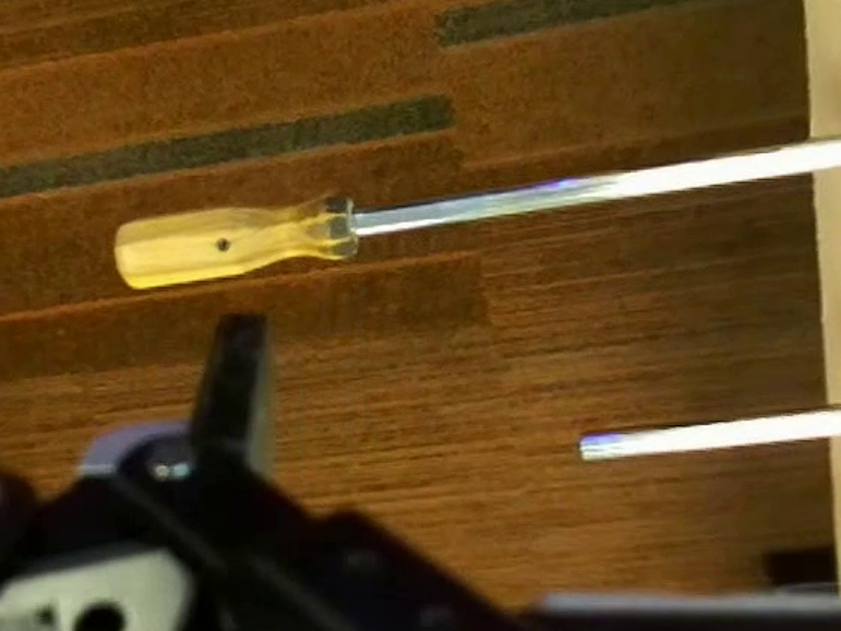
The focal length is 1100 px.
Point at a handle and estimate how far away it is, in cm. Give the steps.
Location: (191, 247)
Edges: (117, 257), (351, 224)
Apparent size = √((351 − 117)² + (257 − 224)²) = 236 px
Physical size ≈ 12.0 cm
Depth = focal length × physical size / apparent size = 1100 × 12.0 / 236 = 55.9 cm
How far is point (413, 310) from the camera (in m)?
1.530
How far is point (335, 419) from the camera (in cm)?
162.2
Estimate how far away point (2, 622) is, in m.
0.095
